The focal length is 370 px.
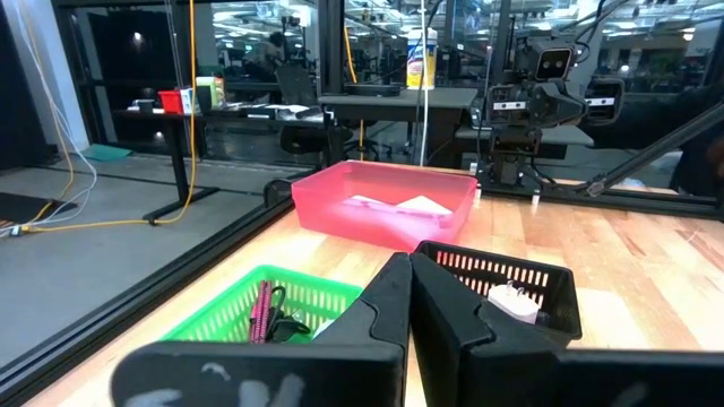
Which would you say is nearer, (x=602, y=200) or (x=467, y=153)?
(x=602, y=200)

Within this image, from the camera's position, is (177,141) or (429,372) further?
(177,141)

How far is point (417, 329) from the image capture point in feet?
0.292

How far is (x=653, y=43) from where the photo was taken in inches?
122.35

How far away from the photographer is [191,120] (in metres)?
2.282

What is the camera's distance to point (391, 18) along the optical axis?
320.7 centimetres

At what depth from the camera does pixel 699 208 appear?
2.096 ft

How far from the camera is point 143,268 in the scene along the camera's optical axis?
6.660 ft

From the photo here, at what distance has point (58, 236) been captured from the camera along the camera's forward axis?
239.7cm

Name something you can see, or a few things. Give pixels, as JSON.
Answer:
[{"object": "black cord", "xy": [290, 329]}, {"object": "maroon cord", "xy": [263, 311]}]

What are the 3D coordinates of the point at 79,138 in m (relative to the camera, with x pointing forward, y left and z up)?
(4.089, 3.227, 0.779)

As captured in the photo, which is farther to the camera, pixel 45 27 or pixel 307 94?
pixel 45 27

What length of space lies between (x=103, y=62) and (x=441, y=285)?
492.6 cm

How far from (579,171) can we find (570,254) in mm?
536

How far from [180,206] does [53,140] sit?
89.43 inches

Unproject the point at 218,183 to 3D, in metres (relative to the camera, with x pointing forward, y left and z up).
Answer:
(3.511, 1.408, 0.228)

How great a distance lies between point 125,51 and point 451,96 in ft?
13.169

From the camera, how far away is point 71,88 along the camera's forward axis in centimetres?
396.1
